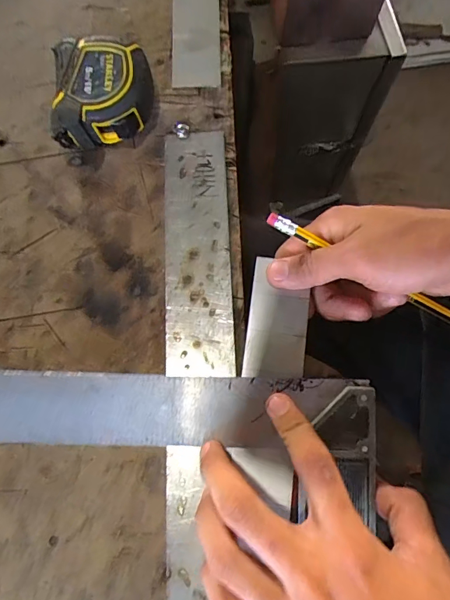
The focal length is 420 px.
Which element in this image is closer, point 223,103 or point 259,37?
point 223,103

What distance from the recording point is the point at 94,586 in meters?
0.239

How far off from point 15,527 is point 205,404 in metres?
0.134

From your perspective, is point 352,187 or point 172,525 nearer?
point 172,525

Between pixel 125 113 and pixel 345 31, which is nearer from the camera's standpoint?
pixel 125 113

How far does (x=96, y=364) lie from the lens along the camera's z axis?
274mm

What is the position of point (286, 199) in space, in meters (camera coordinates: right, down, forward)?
(0.109, -0.178, 0.740)

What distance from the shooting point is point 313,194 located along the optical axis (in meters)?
0.726

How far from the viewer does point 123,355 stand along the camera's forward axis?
10.80 inches

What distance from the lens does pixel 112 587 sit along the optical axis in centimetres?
23.9

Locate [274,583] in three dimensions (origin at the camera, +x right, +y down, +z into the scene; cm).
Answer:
(2.3, 13.1, 19.2)

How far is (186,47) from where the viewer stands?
33.5cm

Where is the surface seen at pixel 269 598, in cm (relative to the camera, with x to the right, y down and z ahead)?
(2.0, 13.6, 19.0)

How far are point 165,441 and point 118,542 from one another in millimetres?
63

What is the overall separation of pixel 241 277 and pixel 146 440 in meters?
0.122

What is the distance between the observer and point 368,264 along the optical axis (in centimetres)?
23.5

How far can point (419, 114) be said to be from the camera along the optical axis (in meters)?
1.211

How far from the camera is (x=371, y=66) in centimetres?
47.8

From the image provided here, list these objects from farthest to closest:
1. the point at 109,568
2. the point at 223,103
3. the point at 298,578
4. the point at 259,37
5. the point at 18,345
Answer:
the point at 259,37 → the point at 223,103 → the point at 18,345 → the point at 109,568 → the point at 298,578

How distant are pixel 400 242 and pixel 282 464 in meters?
0.147

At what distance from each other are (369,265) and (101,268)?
177 millimetres

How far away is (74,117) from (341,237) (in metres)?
0.195

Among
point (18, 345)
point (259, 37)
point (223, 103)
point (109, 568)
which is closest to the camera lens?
point (109, 568)
